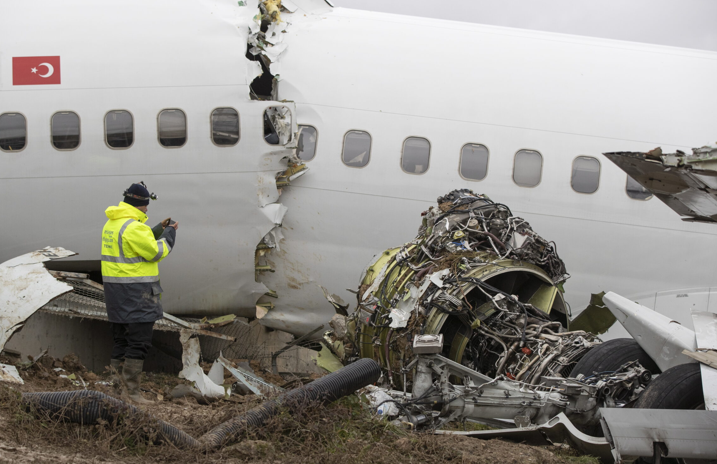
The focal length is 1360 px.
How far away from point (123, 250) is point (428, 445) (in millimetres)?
4154

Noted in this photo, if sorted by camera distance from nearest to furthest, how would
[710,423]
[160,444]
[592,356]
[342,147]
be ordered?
[160,444] < [710,423] < [592,356] < [342,147]

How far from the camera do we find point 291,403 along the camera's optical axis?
34.7 ft

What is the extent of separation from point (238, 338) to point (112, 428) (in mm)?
9847

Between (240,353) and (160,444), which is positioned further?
(240,353)

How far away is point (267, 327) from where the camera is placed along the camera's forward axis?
1894 cm

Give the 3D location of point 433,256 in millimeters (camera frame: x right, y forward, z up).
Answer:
(852, 15412, -276)

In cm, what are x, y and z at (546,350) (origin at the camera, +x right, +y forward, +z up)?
(190, 1376, -119)

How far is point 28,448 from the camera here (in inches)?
332

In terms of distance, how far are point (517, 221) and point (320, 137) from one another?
3.34m

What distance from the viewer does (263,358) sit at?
1944 cm

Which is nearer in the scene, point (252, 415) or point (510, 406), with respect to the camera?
point (252, 415)

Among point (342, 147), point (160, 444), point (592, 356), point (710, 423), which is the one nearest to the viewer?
point (160, 444)

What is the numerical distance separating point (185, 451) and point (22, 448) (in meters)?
1.11

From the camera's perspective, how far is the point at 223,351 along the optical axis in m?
19.3

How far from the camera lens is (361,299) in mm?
15992

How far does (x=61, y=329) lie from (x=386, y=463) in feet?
27.4

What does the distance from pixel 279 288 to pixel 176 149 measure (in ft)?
8.14

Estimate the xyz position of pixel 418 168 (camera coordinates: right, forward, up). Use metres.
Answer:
(0.80, 18.04, 0.85)

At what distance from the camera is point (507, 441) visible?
1203 cm

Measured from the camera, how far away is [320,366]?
17.8 metres

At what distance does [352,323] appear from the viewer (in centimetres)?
1635

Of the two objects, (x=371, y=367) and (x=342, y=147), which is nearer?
(x=371, y=367)
